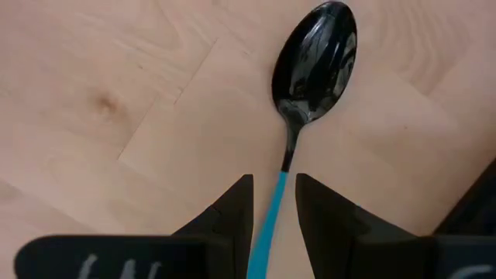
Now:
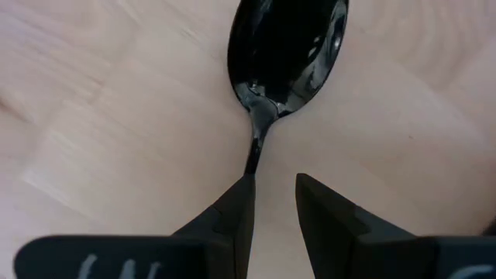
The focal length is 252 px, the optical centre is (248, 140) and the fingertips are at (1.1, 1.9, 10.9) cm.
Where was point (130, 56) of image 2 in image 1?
[203, 70]
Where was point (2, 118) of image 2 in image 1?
[111, 115]
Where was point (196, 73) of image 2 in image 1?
[250, 85]
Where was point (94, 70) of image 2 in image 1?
[178, 80]
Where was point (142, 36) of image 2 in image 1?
[213, 55]
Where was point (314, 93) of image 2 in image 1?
[335, 101]
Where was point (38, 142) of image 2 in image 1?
[133, 133]
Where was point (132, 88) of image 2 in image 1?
[203, 94]
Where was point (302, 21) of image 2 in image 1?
[325, 50]
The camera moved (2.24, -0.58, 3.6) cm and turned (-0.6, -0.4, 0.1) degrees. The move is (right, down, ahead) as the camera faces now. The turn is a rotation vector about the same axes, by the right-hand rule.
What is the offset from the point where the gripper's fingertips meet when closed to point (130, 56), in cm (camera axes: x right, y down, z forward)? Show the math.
Same point in image 1: (203, 70)
Lens distortion: small
Without the rotation = (203, 70) rotated by (0.6, 0.4, -0.1) degrees = (205, 67)
Shift in x = 205 - 130 = 75 px
Pixels from centre = 205 - 248 = -43 px
Depth = (focal length * move right - pixels from centre * move ahead) / shift = (252 * 2.24 - (-43) * 3.6) / 75 = (564.48 - (-154.8)) / 75 = 719.28 / 75 = 9.6 cm
Right of the camera = (x - centre x) * depth / focal length = (130 - 248) * 9.6 / 252 = -4.5 cm
Down from the camera = (y - centre y) * depth / focal length = (56 - 140) * 9.6 / 252 = -3.2 cm
Offset = (right, down, depth) - fingertips = (-4.5, -3.2, 9.6) - (1.1, 1.9, 10.9) = (-5.6, -5.1, -1.3) cm
If I closed now, would that point be between the fingertips? no
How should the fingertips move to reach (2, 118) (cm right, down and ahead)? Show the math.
Same point in image 1: (111, 115)
Lens distortion: small
Without the rotation = (111, 115) rotated by (0.6, 0.4, -0.1) degrees = (113, 113)
Shift in x = 113 - 2 = 111 px
Pixels from centre = 113 - 248 = -135 px
Depth = (focal length * move right - pixels from centre * move ahead) / shift = (252 * 2.24 - (-135) * 3.6) / 111 = (564.48 - (-486)) / 111 = 1050.48 / 111 = 9.5 cm
Right of the camera = (x - centre x) * depth / focal length = (2 - 248) * 9.5 / 252 = -9.3 cm
Down from the camera = (y - centre y) * depth / focal length = (118 - 140) * 9.5 / 252 = -0.8 cm
Offset = (right, down, depth) - fingertips = (-9.3, -0.8, 9.5) - (1.1, 1.9, 10.9) = (-10.4, -2.7, -1.4) cm
If I closed now, would that point be between the fingertips? no
